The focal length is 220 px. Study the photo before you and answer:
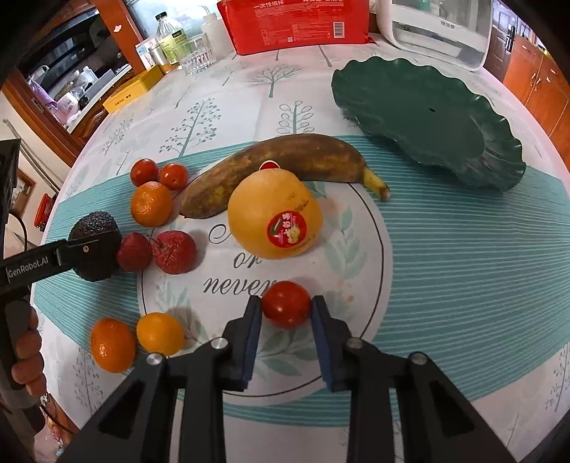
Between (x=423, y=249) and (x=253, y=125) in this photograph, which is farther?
(x=253, y=125)

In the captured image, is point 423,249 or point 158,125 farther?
point 158,125

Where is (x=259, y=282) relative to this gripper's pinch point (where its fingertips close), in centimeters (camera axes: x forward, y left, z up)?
(1.2, 1.8, 1.2)

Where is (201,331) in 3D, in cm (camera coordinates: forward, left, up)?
(13.5, 5.8, -6.0)

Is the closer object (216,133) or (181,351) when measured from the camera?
(181,351)

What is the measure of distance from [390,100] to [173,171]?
0.238 m

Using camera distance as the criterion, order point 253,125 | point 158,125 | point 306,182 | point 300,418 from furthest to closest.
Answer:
point 158,125 → point 253,125 → point 306,182 → point 300,418

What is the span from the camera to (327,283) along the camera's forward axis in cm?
13.4

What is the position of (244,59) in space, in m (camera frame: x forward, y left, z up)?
(0.312, 0.083, 0.370)

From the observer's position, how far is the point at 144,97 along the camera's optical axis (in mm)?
355

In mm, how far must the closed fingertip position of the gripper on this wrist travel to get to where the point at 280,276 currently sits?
20

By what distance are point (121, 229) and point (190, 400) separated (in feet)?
0.703

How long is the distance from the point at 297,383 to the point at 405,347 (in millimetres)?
71

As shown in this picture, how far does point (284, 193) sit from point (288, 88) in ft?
0.701

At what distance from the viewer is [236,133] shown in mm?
206

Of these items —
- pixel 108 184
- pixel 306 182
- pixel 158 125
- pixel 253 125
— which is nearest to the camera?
pixel 306 182

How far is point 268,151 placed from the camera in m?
0.141

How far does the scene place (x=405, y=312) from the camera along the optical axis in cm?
11.8

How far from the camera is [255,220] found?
0.109 metres

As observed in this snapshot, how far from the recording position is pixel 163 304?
0.483 feet

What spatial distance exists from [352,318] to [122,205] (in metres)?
0.264

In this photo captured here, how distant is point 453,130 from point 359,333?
225 mm

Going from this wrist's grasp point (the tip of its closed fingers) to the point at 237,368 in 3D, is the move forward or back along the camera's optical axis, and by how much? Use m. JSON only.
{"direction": "back", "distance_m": 0.061}

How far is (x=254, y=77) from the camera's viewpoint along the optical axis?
10.26 inches

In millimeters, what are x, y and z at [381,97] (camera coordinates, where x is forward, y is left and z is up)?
(185, -106, 164)

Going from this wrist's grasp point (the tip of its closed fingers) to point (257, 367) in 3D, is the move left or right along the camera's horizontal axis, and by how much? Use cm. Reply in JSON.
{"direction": "left", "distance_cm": 1.9}

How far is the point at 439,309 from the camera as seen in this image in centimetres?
11.3
